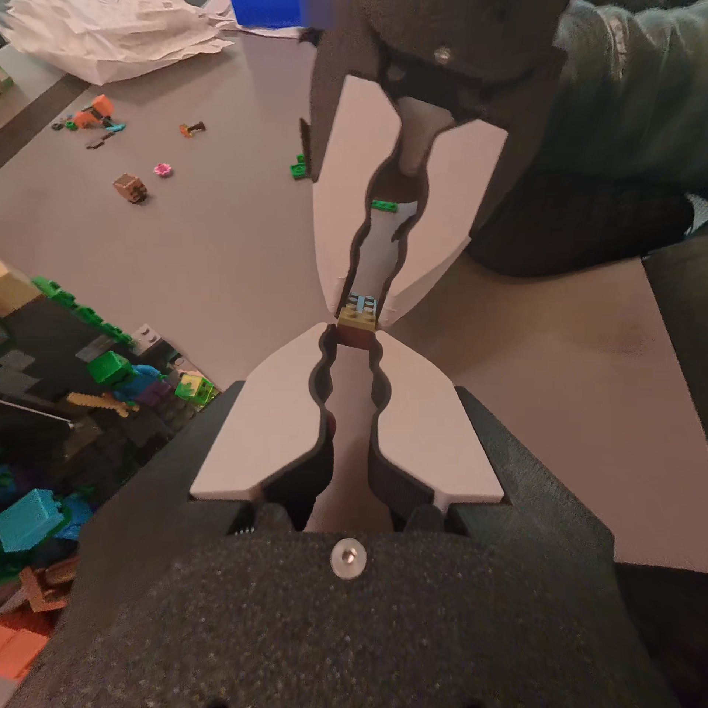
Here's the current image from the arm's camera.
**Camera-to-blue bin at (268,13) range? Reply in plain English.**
About 16.8 inches from the camera.

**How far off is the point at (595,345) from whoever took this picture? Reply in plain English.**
The camera is 7.4 inches from the point at (595,345).

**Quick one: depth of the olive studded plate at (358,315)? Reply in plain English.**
Roughly 5.2 inches from the viewpoint.

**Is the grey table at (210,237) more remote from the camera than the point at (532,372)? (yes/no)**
yes

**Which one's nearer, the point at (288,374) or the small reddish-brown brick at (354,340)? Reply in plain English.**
The point at (288,374), by the look of it.

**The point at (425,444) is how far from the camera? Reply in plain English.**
The point at (425,444) sits about 2.9 inches away.

